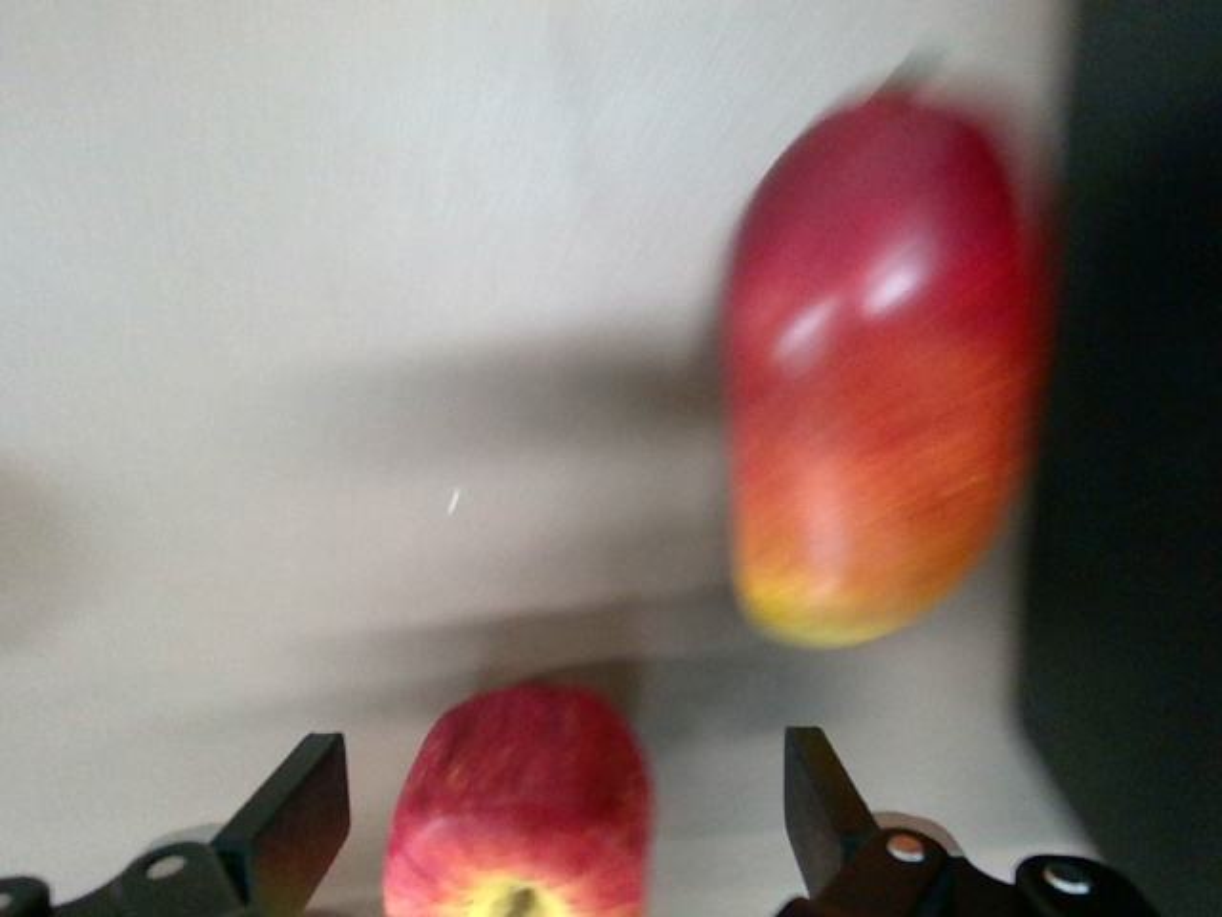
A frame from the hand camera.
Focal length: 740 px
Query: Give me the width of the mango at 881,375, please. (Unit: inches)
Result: about 2.4 inches
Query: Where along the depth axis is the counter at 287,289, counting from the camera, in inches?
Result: about 7.2 inches
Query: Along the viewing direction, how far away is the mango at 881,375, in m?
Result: about 0.133 metres
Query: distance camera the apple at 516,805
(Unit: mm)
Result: about 161 millimetres
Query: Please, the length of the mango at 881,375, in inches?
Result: about 4.3 inches
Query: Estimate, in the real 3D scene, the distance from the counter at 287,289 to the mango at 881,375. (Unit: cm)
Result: about 14.2 centimetres
